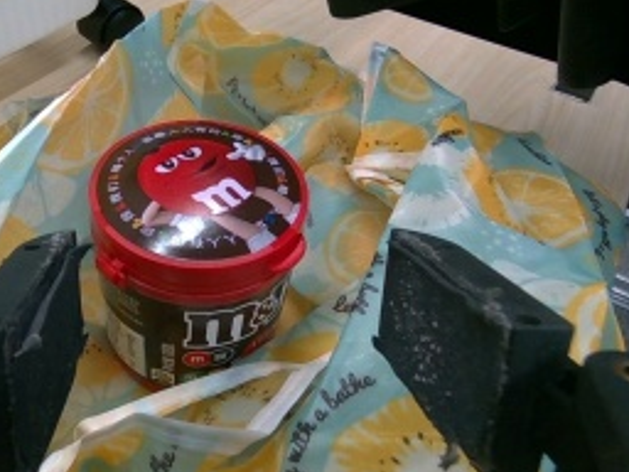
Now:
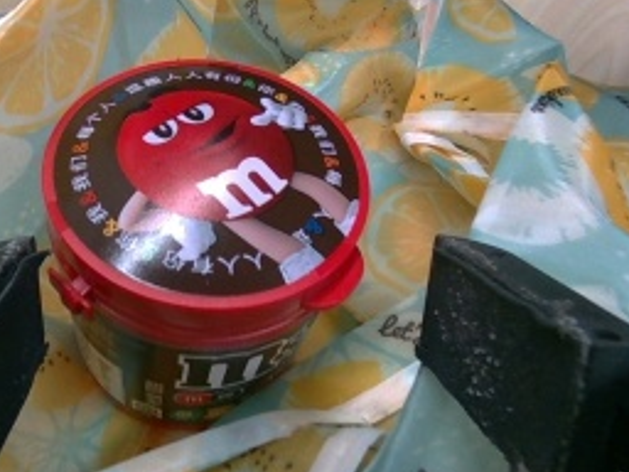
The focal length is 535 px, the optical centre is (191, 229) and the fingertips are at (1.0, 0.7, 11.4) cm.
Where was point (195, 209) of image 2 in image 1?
[191, 210]
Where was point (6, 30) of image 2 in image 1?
[67, 102]
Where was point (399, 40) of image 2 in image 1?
[349, 104]
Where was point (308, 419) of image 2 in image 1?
[280, 366]
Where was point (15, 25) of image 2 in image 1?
[73, 99]
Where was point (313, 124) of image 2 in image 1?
[269, 157]
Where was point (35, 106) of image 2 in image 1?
[79, 155]
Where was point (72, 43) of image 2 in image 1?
[104, 112]
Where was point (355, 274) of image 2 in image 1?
[300, 250]
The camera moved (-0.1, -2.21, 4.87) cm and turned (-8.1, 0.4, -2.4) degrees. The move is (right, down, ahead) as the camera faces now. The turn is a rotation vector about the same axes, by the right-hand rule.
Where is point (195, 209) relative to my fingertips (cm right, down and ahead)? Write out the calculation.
Same point in image 1: (191, 210)
Lens distortion: small
With the camera's turn undone = (191, 210) rotated by (8.1, -0.4, 2.4) degrees = (190, 133)
Disparity in y = 133 - 209 = -76 px
Pixels from centre = 133 - 229 = -96 px
Depth = (focal length * move down - pixels from centre * move ahead) / disparity = (535 * (-2.21) - (-96) * 4.87) / (-76) = (-1182.35 - (-467.52)) / (-76) = -714.83 / (-76) = 9.4 cm
Right of the camera = (x - centre x) * depth / focal length = (195 - 191) * 9.4 / 535 = 0.1 cm
Down from the camera = (y - centre y) * depth / focal length = (209 - 229) * 9.4 / 535 = -0.4 cm
Offset = (right, down, depth) - fingertips = (0.1, -0.4, 9.4) - (1.0, 0.7, 11.4) = (-0.9, -1.1, -2.0) cm
If I closed now, would that point be between the fingertips? maybe
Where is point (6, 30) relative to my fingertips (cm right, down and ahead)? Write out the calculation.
Same point in image 1: (67, 102)
Lens distortion: small
With the camera's turn undone = (67, 102) rotated by (8.1, -0.4, 2.4) degrees = (65, 13)
Disparity in x = 65 - 6 = 59 px
Pixels from centre = 65 - 191 = -126 px
Depth = (focal length * move right - pixels from centre * move ahead) / disparity = (535 * (-0.1) - (-126) * 4.87) / 59 = (-53.5 - (-613.62)) / 59 = 560.12 / 59 = 9.5 cm
Right of the camera = (x - centre x) * depth / focal length = (6 - 191) * 9.5 / 535 = -3.3 cm
Down from the camera = (y - centre y) * depth / focal length = (30 - 229) * 9.5 / 535 = -3.5 cm
Offset = (right, down, depth) - fingertips = (-3.3, -3.5, 9.5) - (1.0, 0.7, 11.4) = (-4.3, -4.2, -1.9) cm
If I closed now, would that point be between the fingertips? no
